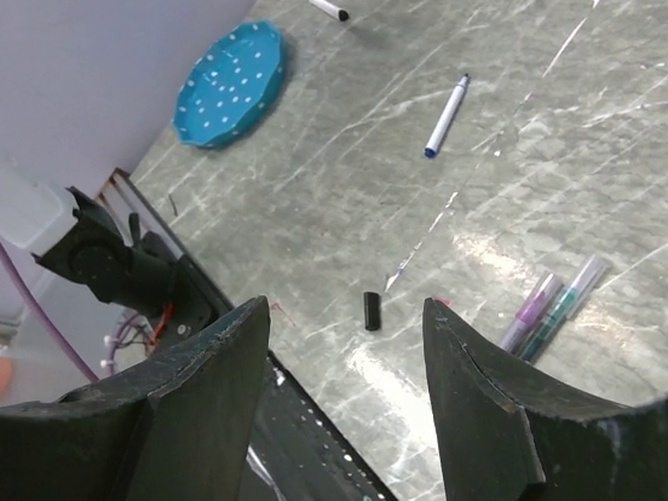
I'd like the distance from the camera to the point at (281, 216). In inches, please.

20

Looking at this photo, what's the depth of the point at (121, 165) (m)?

0.76

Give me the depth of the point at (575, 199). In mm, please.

332

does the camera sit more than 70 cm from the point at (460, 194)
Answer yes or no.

no

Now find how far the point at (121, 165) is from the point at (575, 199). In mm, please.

670

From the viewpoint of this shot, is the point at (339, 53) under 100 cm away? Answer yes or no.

yes

